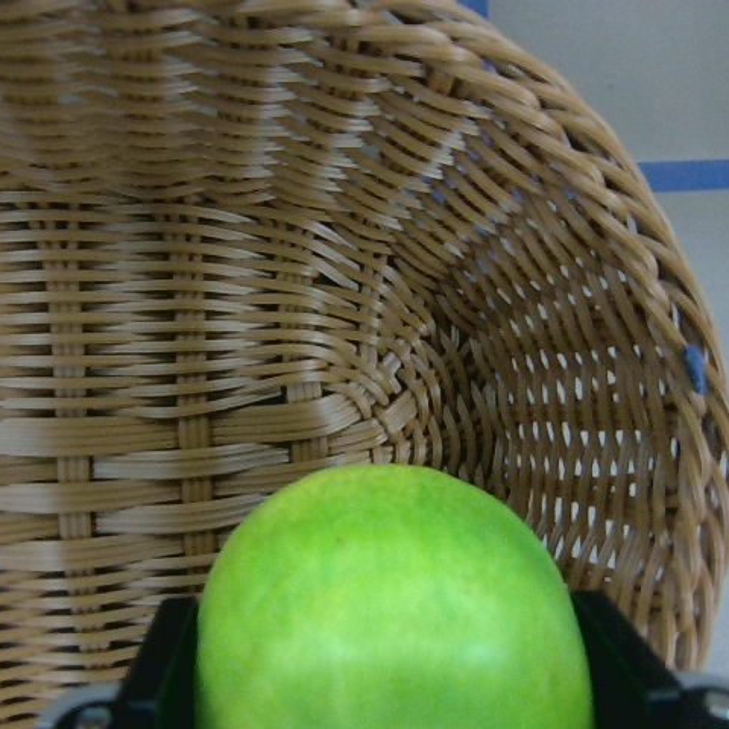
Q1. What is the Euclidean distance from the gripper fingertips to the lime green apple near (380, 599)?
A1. 1.6 in

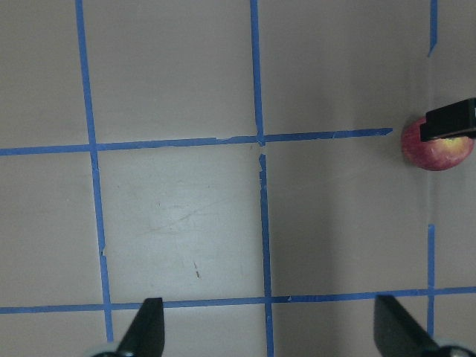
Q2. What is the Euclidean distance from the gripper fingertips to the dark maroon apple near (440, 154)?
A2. 14.4 in

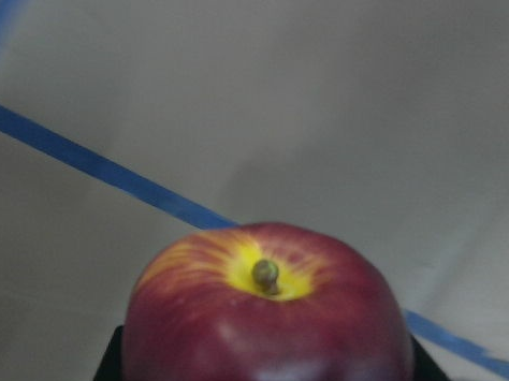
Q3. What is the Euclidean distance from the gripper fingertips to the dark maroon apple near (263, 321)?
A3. 1.8 in

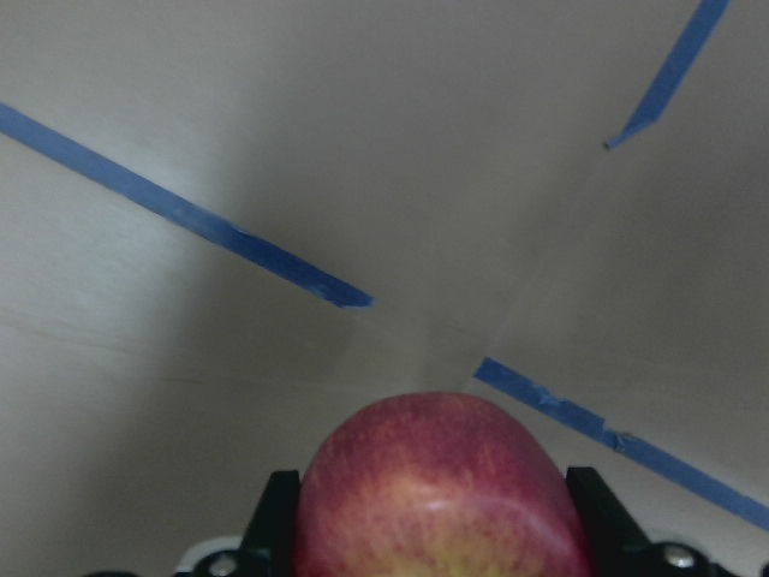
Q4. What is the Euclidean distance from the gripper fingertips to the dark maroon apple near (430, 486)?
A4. 0.8 in

